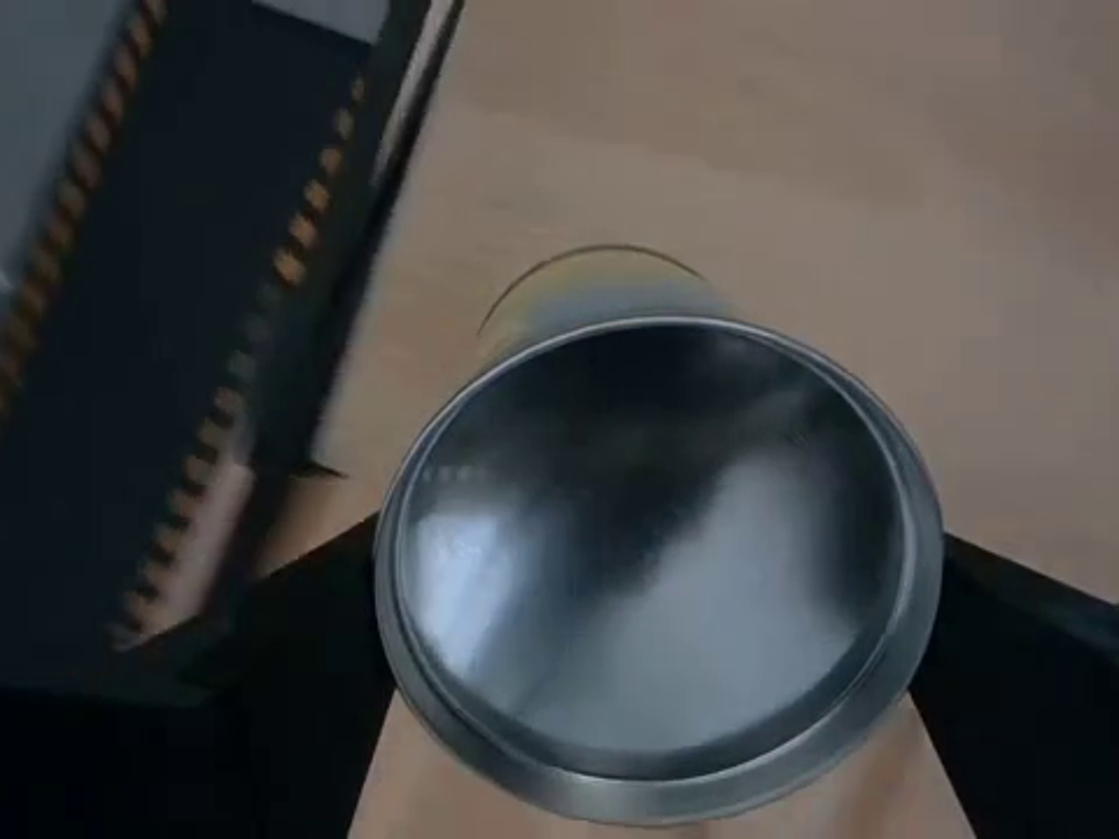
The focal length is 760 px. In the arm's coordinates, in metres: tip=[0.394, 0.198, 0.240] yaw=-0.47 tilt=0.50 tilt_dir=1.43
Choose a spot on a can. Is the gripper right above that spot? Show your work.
Can: pixel (658, 572)
Going straight down, the gripper lands at: (662, 558)
Error right in the image ≈ 0.001 m
Error up in the image ≈ 0.000 m
Image right, in the arm's axes = (cos(yaw), sin(yaw)) = (cos(-0.47), sin(-0.47)) = (0.892, -0.453)
Image up, in the arm's axes = (-sin(yaw), cos(yaw)) = (0.453, 0.892)
Move = error right × image right + error up × image up = 0.001 × (0.892, -0.453) + 0.000 × (0.453, 0.892) = (0.001, 0.000) m
New position = tip + move = (0.394, 0.198) + (0.001, 0.000) = (0.395, 0.198) m
Distance to move = √(0.001² + 0.000²) = 0.001 m
Lined up (within 0.02 m)? 0.001 < 0.02, so yes
